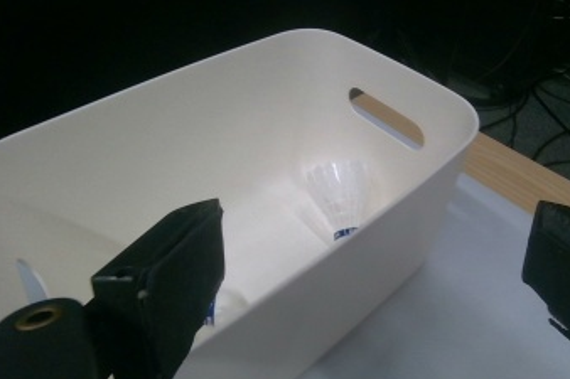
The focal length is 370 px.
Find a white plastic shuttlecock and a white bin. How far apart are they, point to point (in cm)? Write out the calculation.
White plastic shuttlecock: at (338, 179), depth ≈ 36.5 cm
White bin: at (220, 130), depth ≈ 30.3 cm
Gap across the image ≈ 10.5 cm
Depth gap = 36.5 - 30.3 = 6.2 cm
Distance = √(gap across the image² + depth gap²) = √(10.5² + 6.2²) = 12.2 cm
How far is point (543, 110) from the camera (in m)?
1.498
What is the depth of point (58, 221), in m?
0.247
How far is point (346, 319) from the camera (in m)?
0.241
